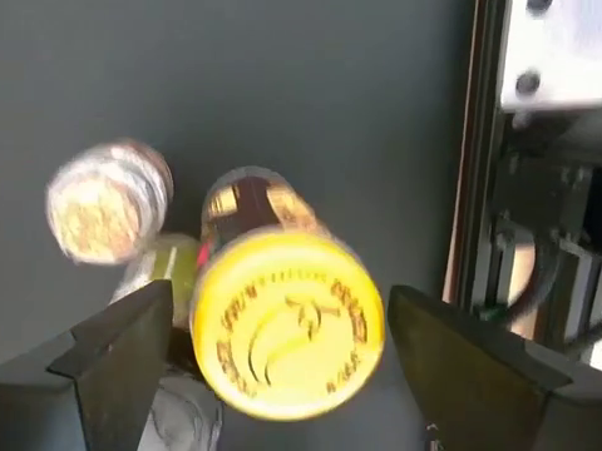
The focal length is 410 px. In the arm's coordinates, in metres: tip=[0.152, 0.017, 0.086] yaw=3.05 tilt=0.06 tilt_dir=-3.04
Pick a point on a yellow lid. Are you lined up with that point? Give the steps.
Yellow lid: at (287, 327)
Where the gripper would land: (285, 295)
Offset right in the image ≈ -0.001 m
Offset up in the image ≈ -0.001 m
Image right, in the arm's axes = (cos(yaw), sin(yaw)) = (cos(3.05), sin(3.05)) = (-0.996, 0.091)
Image up, in the arm's axes = (-sin(yaw), cos(yaw)) = (-0.091, -0.996)
Move = offset right * image right + offset up * image up = -0.001 * (-0.996, 0.091) + (-0.001) * (-0.091, -0.996) = (0.001, 0.001) m
Target = tip + move = (0.152, 0.017) + (0.001, 0.001) = (0.153, 0.018) m
Distance to move = sqrt(0.001^2 + 0.001^2) = 0.001 m
Lined up (within 0.02 m)? 0.001 < 0.02, so yes
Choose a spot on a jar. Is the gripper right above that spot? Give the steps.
Jar: at (109, 192)
Where the gripper would land: (285, 295)
Offset right in the image ≈ -0.055 m
Offset up in the image ≈ 0.018 m
Image right, in the arm's axes = (cos(yaw), sin(yaw)) = (cos(3.05), sin(3.05)) = (-0.996, 0.091)
Image up, in the arm's axes = (-sin(yaw), cos(yaw)) = (-0.091, -0.996)
Move = offset right * image right + offset up * image up = -0.055 * (-0.996, 0.091) + 0.018 * (-0.091, -0.996) = (0.053, -0.023) m
Target = tip + move = (0.152, 0.017) + (0.053, -0.023) = (0.205, -0.006) m
Distance to move = sqrt(0.053^2 + (-0.023)^2) = 0.058 m
Lined up (within 0.02 m)? 0.058 >= 0.02, so no
